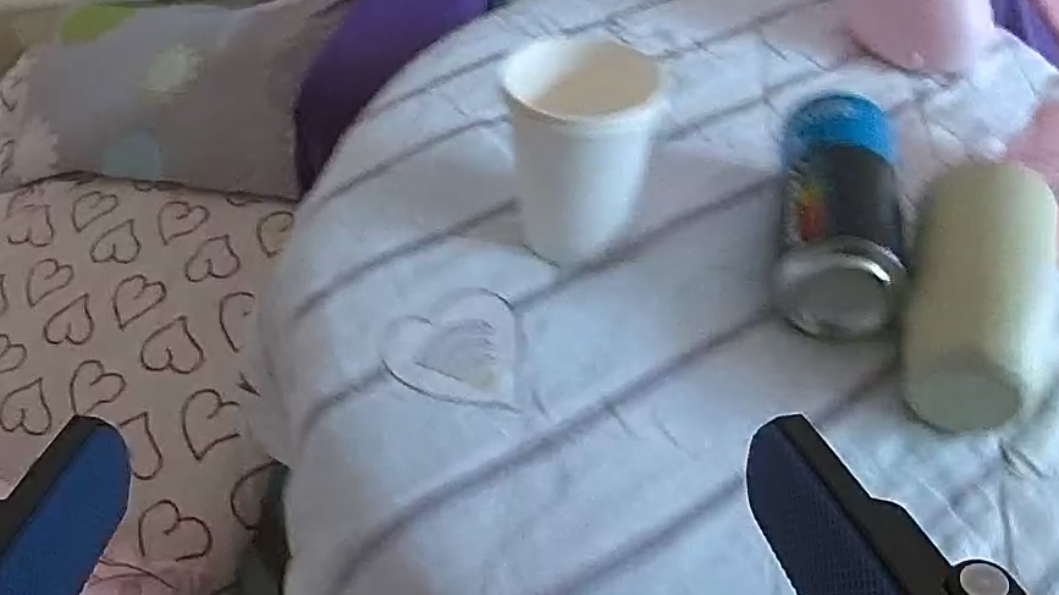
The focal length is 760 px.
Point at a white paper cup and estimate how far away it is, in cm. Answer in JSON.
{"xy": [582, 158], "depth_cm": 31.0}
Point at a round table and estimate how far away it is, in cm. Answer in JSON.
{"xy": [573, 503], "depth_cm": 27.0}
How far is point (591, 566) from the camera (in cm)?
25.1
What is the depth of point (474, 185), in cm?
40.9
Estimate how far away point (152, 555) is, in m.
0.70
